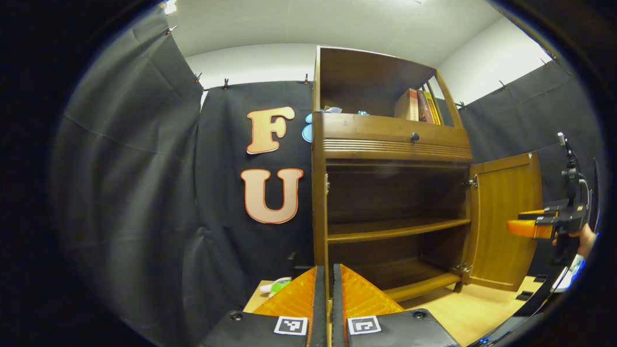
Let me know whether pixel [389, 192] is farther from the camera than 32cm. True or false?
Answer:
True
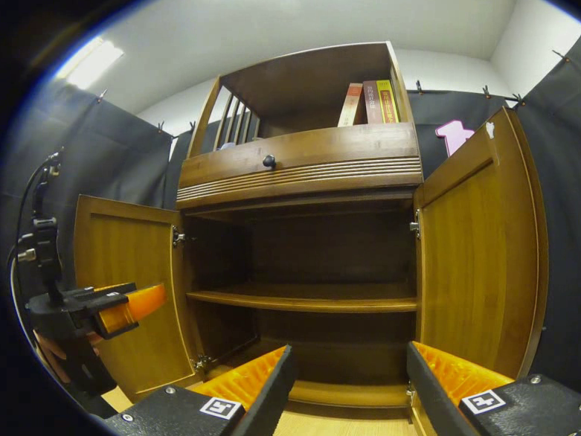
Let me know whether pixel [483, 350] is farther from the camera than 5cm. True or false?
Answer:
True
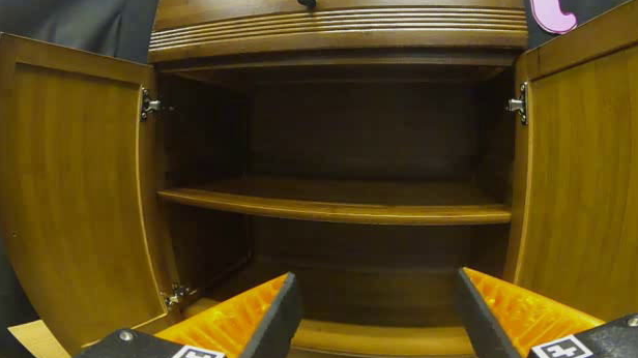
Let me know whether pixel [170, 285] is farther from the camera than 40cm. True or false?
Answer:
True
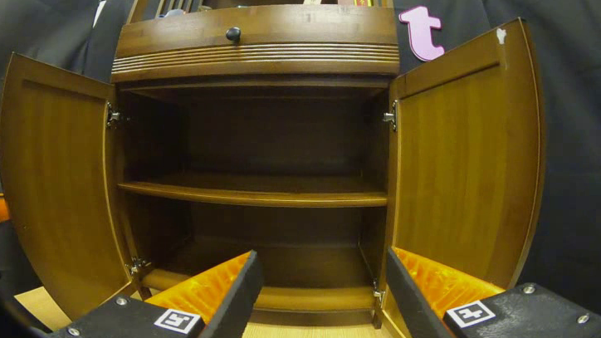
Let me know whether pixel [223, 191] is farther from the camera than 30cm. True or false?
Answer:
True
